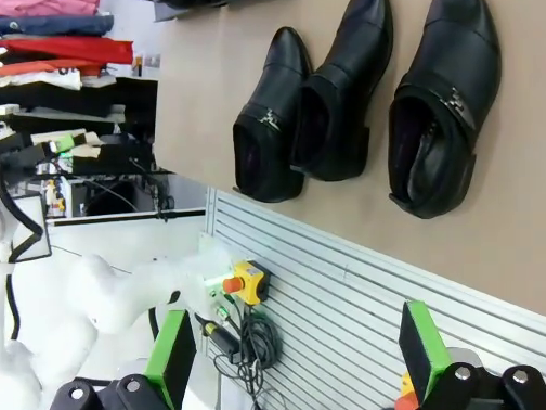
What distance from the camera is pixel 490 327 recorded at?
51.0 cm

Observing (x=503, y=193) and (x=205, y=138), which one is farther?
(x=205, y=138)

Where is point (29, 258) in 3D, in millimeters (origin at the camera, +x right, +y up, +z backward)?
(-696, -154, -970)

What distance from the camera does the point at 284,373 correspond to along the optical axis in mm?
911

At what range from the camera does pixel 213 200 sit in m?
1.093

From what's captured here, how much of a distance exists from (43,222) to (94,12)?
141.6cm

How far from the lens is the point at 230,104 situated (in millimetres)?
751

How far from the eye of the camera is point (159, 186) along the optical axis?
10.897 ft

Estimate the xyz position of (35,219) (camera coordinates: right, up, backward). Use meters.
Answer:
(-0.685, -0.043, -0.990)

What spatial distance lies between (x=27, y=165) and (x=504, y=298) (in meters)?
0.769

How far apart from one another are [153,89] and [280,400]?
185.2 cm

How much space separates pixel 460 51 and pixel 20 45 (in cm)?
201.4

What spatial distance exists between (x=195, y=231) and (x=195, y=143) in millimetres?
542

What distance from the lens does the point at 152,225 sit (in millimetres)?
1247

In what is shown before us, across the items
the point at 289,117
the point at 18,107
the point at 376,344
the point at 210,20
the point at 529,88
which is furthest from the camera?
the point at 18,107

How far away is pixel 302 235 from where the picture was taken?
2.698ft

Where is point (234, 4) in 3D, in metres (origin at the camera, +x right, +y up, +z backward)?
(-0.080, 0.399, -0.716)

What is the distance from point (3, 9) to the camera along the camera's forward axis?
5.007 ft

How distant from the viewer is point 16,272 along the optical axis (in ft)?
3.182

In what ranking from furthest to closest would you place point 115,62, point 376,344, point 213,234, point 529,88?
point 115,62 > point 213,234 > point 376,344 > point 529,88

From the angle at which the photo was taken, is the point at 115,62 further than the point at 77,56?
Yes

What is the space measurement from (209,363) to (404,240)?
91.8 centimetres
